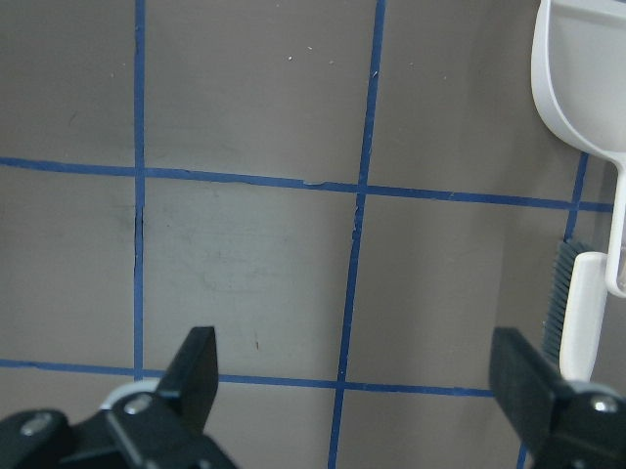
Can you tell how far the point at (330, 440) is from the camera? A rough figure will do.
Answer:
Somewhere near 21 inches.
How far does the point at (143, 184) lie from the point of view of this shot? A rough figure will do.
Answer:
The depth is 19 inches.
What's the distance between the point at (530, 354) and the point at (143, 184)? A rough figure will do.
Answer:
Around 18 inches.
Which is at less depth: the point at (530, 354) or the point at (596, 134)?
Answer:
Should be the point at (530, 354).
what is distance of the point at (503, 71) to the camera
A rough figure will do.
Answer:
It's 19 inches away.
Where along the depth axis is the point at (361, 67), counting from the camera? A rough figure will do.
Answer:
Approximately 19 inches.
